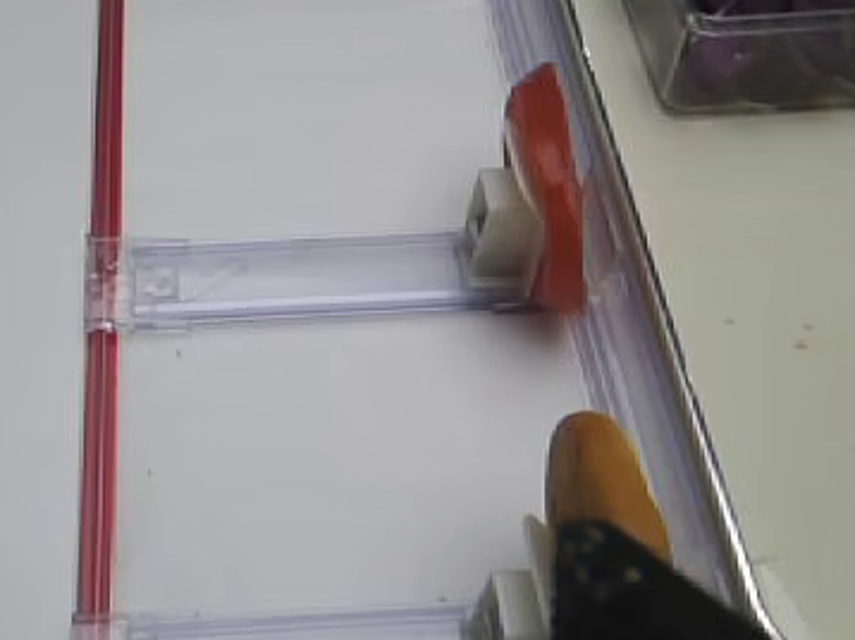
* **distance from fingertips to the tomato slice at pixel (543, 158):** 10.8 inches.
